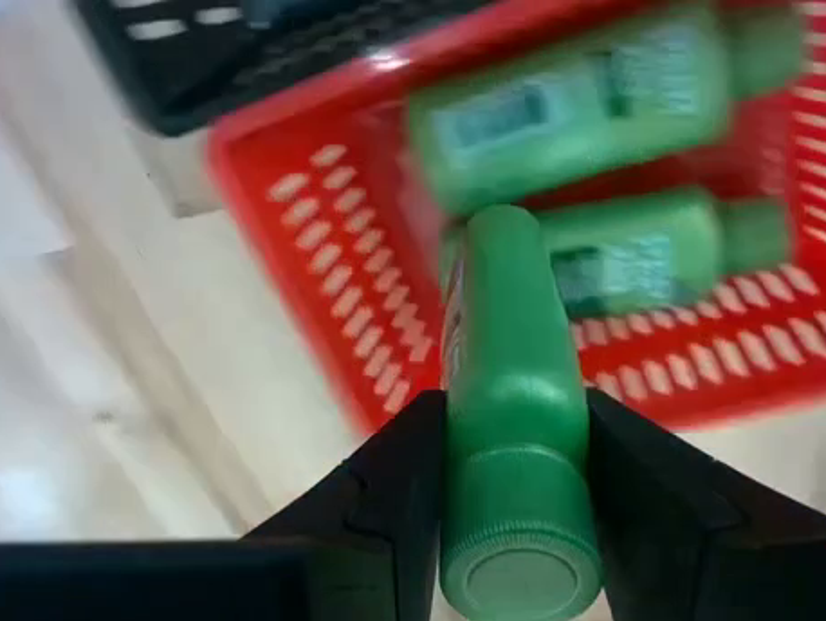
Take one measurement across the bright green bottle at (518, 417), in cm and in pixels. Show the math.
Actual span ≈ 2.2 cm
Endpoints: (448, 417), (588, 417)
Span in pixels = 588 − 448 = 140 px
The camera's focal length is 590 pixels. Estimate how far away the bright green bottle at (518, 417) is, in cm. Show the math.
Distance = focal length × actual span / span in pixels = 590 × 2.2 / 140 = 9.3 cm
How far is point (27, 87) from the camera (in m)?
0.182
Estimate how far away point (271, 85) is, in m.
0.126
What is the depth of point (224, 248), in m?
0.206
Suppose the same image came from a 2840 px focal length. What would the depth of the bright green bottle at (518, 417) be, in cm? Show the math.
Distance = focal length × actual span / span in pixels = 2840 × 2.2 / 140 = 44.6 cm
